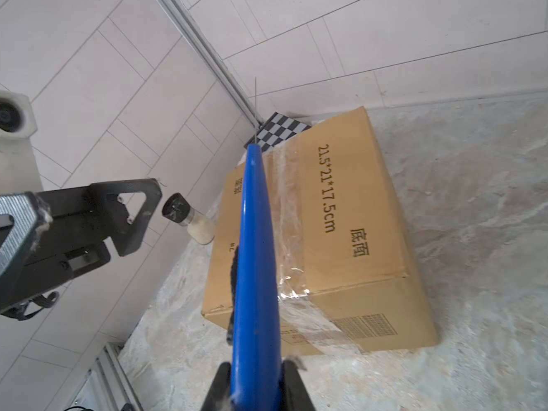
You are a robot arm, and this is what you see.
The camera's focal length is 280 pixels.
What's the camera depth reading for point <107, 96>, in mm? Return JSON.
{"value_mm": 634}
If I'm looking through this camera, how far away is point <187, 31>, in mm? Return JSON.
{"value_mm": 717}
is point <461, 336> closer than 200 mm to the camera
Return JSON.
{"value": false}
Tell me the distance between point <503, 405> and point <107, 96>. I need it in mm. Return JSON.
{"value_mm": 823}
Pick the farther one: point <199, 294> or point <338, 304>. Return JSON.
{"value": "point <199, 294>"}
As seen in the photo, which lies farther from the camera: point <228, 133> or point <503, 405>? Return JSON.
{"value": "point <228, 133>"}
